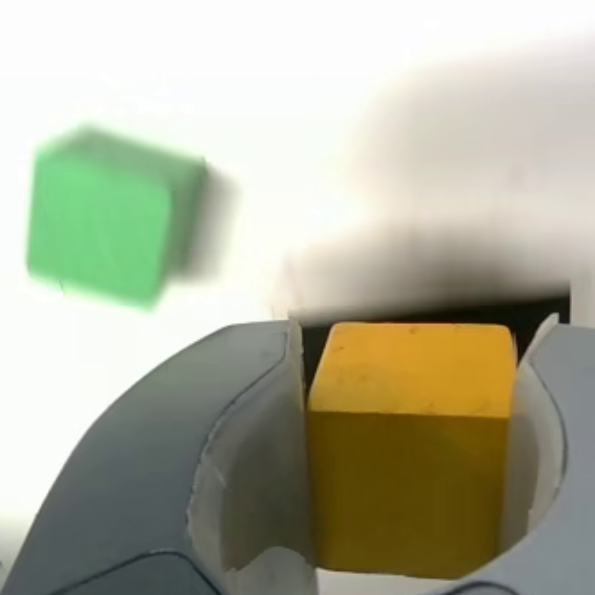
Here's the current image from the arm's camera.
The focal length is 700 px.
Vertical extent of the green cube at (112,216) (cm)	4.3
